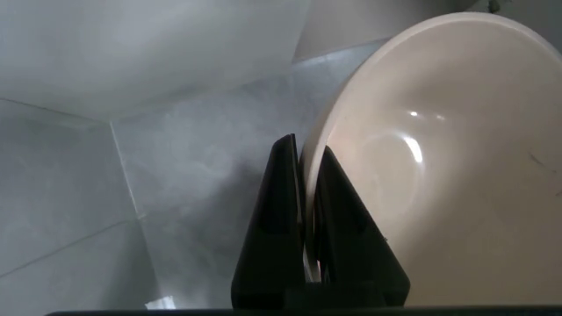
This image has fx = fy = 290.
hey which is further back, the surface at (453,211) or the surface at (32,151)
the surface at (32,151)
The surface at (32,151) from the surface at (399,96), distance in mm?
515 mm
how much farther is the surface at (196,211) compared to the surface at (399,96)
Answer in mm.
566 mm
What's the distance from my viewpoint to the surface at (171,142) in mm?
689 mm
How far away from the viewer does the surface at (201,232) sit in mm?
712 mm
